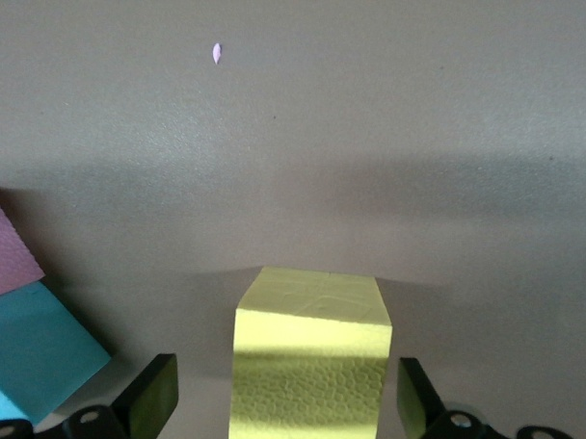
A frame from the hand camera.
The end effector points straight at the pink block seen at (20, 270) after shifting 146 mm left and 40 mm up.
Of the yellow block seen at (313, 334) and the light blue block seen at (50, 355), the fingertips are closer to the yellow block.
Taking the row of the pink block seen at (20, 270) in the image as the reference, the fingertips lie below it.
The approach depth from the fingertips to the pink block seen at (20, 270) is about 38 mm.
